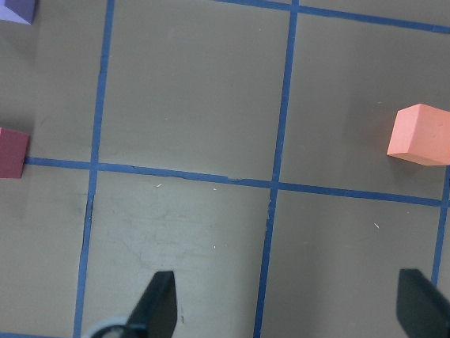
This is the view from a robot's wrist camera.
Q: Can you tell me the distance from the gripper's fingers to the orange block at column 424, row 134? Answer in centimeters. Say it as you would aloud.
A: Thirty-six centimetres.
Q: how far forward along the tool axis is the pinkish-red block at column 10, row 153 relative to the finger tips
Answer in centimeters. Say it as you would aloud.
A: Twenty-nine centimetres.
Q: Give me the in-plane correction for aiming the gripper at the pinkish-red block at column 10, row 153. Answer in centimeters. Say it as you would aloud.
A: Left thirty-two centimetres, up two centimetres.
